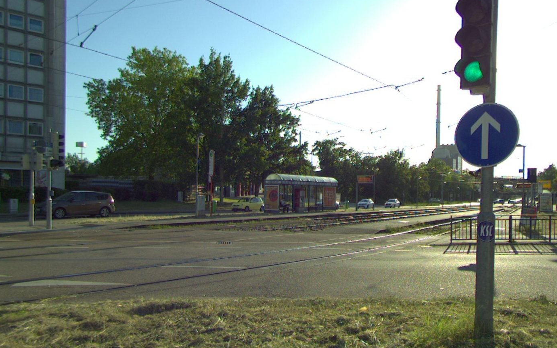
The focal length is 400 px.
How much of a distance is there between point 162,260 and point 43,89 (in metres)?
34.0

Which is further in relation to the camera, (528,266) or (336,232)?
(336,232)

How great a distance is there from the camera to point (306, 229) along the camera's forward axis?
1689 centimetres

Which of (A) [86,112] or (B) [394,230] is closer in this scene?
(B) [394,230]

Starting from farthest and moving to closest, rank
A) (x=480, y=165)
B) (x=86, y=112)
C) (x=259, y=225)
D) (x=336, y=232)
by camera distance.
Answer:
(x=86, y=112), (x=259, y=225), (x=336, y=232), (x=480, y=165)

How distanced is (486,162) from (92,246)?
34.2ft

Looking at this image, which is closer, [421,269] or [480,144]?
[480,144]

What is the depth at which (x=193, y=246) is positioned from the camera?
11.3 metres

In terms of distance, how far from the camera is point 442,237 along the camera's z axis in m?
14.9

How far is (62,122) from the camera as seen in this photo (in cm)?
3728

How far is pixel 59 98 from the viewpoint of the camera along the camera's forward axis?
1462 inches

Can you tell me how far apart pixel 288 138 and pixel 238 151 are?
40.5ft

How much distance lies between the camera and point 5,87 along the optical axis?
1348 inches

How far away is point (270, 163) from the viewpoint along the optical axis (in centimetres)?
5303

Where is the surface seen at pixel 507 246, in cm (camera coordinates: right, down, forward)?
(707, 216, 1215)

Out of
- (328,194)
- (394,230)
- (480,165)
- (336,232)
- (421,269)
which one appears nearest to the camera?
(480,165)

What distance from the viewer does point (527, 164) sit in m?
19.2

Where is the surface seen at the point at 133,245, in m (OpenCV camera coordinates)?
(-4.14, 1.96, 11.32)

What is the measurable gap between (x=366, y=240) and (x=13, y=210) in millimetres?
23987

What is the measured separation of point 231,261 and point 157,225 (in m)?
9.54

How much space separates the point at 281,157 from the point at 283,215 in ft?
119

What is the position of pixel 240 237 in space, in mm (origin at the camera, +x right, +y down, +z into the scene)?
(-1316, 2120, 13763)

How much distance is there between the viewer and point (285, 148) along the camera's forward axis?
5137cm
